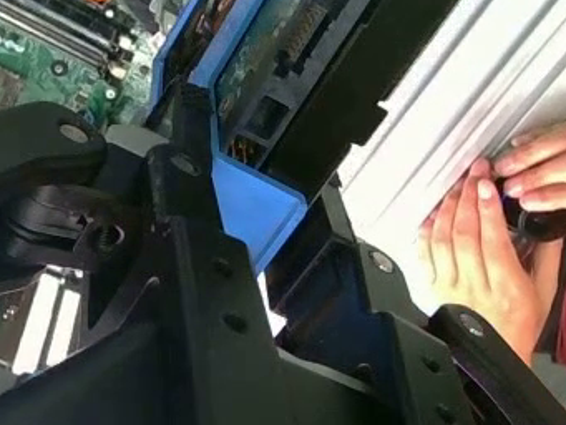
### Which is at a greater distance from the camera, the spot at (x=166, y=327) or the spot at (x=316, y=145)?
the spot at (x=316, y=145)

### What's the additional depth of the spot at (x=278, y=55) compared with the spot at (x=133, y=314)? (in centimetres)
3.0 centimeters

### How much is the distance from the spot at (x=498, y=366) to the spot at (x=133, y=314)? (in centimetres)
6.1 centimeters

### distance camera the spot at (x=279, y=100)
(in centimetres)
12.6 centimeters

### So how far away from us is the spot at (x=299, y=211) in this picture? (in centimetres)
12.9 centimeters

